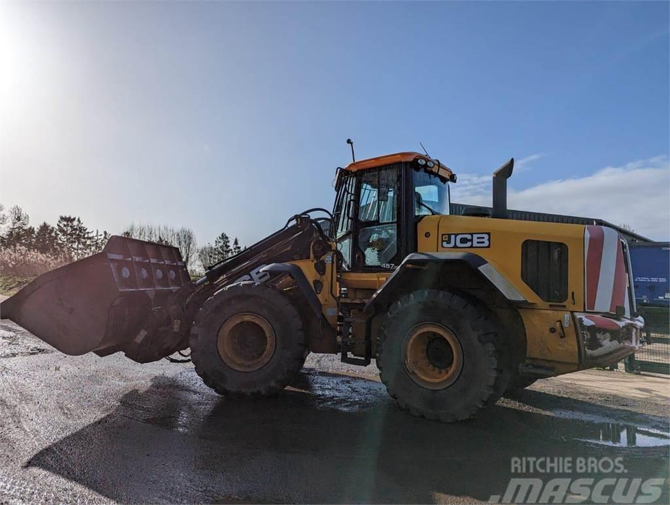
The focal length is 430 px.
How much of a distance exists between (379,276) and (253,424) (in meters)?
2.26

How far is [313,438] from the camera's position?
3.97 meters

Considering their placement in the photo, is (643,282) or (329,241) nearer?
(329,241)

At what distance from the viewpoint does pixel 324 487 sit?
10.1 feet

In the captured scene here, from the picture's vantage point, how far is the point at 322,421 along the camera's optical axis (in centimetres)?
446

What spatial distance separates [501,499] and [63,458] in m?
3.38

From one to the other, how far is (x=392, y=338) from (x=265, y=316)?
1562mm

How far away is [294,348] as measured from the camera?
497 centimetres

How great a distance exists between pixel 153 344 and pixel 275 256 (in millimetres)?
1997

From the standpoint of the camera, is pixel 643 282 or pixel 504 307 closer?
pixel 504 307

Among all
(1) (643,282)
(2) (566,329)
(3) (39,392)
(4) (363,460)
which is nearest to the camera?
(4) (363,460)

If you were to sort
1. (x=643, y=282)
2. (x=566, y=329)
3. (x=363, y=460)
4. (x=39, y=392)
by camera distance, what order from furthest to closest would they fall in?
(x=643, y=282)
(x=39, y=392)
(x=566, y=329)
(x=363, y=460)

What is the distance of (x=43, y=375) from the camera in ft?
19.6

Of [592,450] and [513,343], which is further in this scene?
[513,343]

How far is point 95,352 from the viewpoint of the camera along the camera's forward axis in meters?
5.21

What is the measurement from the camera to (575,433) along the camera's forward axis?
4348 millimetres

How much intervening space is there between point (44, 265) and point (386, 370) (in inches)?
983

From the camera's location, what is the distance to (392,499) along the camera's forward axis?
9.59 feet

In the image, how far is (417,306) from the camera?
4.53 meters

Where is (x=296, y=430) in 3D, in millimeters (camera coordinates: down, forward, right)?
(1735, 4176, -381)

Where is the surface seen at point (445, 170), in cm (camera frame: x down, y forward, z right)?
(-113, 589, 152)

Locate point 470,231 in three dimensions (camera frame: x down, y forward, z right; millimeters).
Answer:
(-237, 4828, 1536)

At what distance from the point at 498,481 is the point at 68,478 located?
3.20 meters
